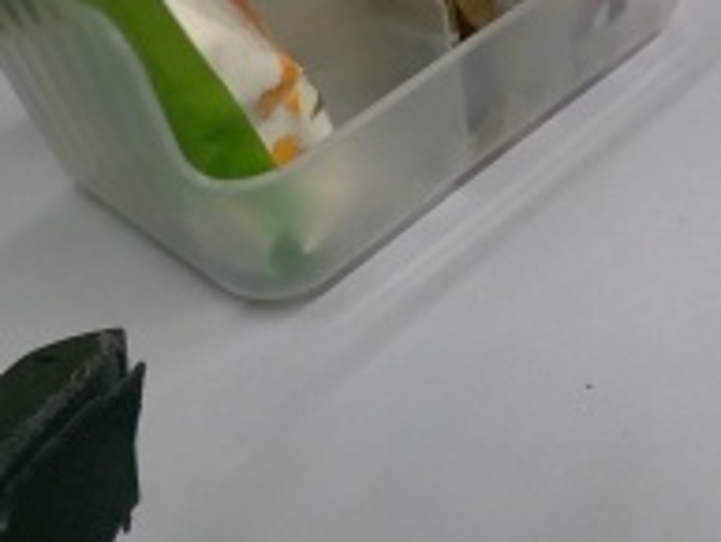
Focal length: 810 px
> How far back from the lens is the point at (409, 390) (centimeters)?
21.2 centimetres
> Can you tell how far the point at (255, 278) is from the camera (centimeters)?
22.8 centimetres
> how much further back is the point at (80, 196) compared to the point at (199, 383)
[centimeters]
7.3 centimetres
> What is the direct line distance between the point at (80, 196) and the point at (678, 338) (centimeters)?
20.8 centimetres
